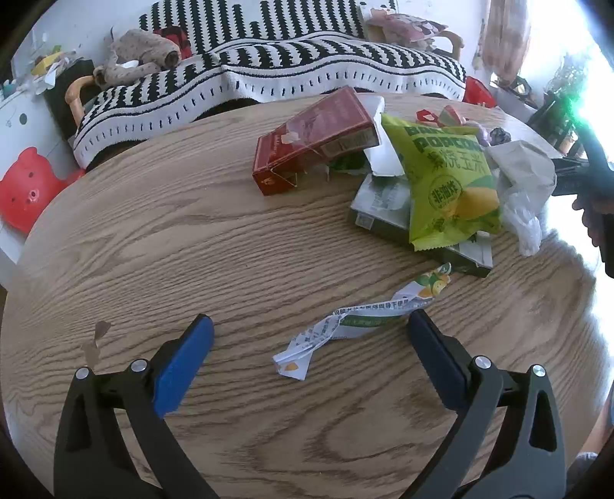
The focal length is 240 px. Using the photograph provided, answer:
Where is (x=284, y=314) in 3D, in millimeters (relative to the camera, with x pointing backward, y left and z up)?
(-119, 12, -34)

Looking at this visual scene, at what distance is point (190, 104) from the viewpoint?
55.6cm

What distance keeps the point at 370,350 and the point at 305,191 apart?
119mm

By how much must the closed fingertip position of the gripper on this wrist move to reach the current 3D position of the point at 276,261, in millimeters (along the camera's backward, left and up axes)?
(-8, 18, 27)

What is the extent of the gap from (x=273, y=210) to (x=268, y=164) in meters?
0.03

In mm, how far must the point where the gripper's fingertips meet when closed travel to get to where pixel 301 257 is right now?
31

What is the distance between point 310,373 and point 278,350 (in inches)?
0.76

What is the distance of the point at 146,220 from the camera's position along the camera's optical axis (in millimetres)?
163

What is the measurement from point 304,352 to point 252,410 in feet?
0.13

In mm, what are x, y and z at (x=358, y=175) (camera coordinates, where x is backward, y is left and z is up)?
(-183, -41, 60)

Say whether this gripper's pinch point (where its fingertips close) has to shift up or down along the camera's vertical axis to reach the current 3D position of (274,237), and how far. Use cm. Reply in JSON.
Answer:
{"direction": "up", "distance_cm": 4.2}

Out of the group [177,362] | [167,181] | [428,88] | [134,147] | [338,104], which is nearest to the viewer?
[177,362]

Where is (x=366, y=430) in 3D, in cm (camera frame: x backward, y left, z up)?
(-8.3, -2.7, -8.4)

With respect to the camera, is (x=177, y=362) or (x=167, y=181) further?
(x=167, y=181)

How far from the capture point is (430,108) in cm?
29.0

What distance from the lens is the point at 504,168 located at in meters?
0.13

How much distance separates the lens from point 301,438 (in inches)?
3.23

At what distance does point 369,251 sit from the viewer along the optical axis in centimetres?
14.1

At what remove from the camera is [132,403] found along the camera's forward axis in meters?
0.04

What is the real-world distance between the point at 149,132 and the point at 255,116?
569 mm

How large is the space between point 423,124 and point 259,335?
313 millimetres

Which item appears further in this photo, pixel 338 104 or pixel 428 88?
pixel 428 88

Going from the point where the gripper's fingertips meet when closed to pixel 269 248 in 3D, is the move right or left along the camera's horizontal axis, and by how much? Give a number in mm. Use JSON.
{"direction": "left", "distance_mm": 24}

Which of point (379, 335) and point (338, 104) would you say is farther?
point (338, 104)

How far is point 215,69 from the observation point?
514mm

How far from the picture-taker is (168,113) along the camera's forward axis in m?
0.55

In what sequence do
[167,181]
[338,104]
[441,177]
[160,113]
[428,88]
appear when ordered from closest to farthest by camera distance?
[441,177] → [338,104] → [167,181] → [160,113] → [428,88]
